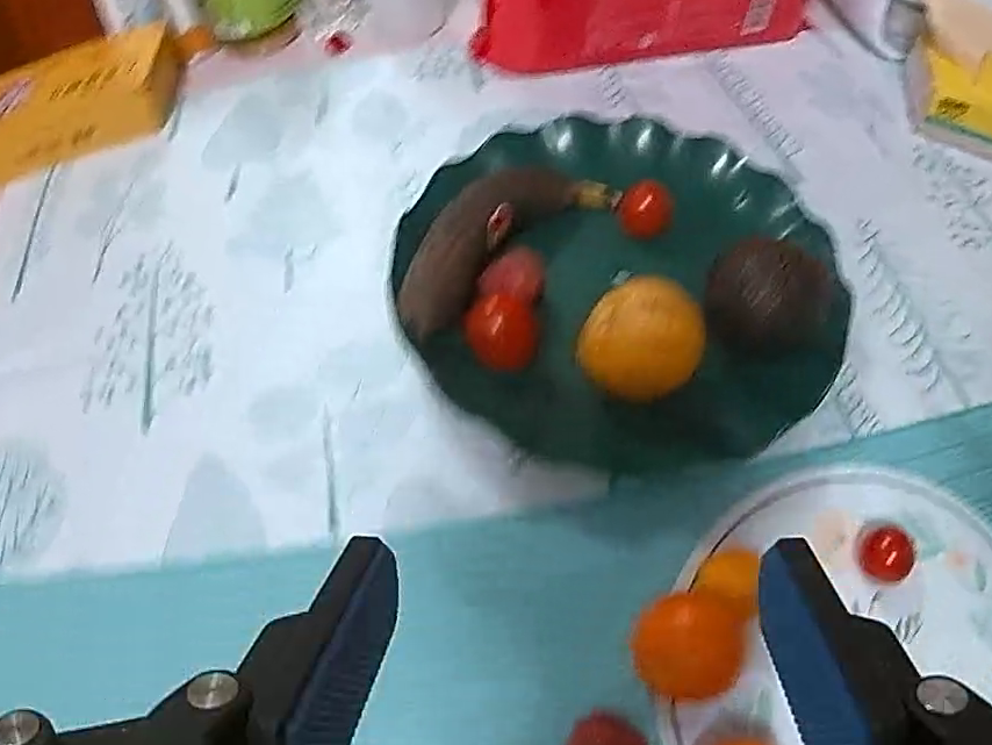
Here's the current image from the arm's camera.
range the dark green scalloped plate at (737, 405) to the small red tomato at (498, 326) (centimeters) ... 12.1
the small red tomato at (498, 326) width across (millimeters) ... 34
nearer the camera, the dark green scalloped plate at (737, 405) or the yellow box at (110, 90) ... dark green scalloped plate
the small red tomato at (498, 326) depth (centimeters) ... 32.9
